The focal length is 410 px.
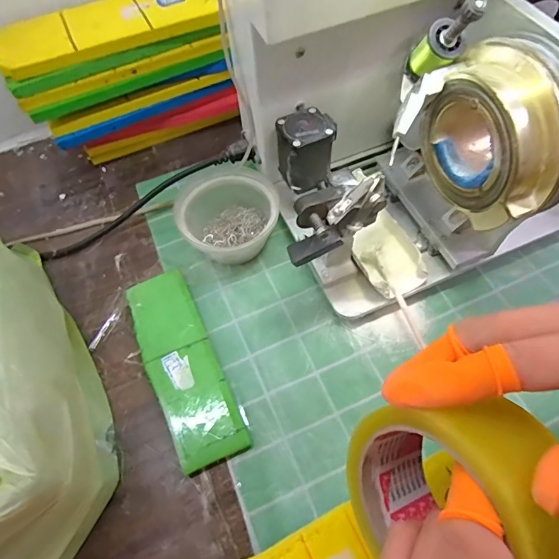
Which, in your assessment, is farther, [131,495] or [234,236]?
[234,236]

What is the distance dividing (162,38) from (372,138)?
240 mm

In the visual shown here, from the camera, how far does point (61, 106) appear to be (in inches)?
16.43

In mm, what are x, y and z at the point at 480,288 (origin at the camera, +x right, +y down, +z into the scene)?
(194, 9, 399)

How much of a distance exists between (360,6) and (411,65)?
0.055 metres

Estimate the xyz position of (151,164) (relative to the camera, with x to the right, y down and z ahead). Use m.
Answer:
(-0.155, -0.139, 0.499)

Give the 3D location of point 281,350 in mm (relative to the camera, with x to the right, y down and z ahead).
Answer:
(1, 64, 373)

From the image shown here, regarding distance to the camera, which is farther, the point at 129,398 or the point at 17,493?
the point at 129,398

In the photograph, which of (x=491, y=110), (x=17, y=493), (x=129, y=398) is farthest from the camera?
(x=129, y=398)

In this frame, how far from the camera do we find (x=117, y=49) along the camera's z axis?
0.403 meters

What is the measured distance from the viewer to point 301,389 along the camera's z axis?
0.356m

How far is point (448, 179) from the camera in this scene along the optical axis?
0.315 m

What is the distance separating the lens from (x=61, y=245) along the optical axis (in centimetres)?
43.6

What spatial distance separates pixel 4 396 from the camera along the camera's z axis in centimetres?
24.8

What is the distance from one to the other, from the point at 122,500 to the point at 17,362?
13.8 centimetres

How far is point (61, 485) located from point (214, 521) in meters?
0.116

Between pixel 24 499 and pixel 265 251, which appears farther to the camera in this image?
pixel 265 251

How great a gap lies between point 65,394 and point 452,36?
0.358m

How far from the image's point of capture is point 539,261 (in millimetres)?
409

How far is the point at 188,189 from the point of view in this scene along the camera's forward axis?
406mm

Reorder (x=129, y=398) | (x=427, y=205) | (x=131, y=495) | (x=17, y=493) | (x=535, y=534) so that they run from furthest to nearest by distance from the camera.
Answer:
1. (x=427, y=205)
2. (x=129, y=398)
3. (x=131, y=495)
4. (x=17, y=493)
5. (x=535, y=534)

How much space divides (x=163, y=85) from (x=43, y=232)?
20.8 centimetres

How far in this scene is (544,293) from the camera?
397mm
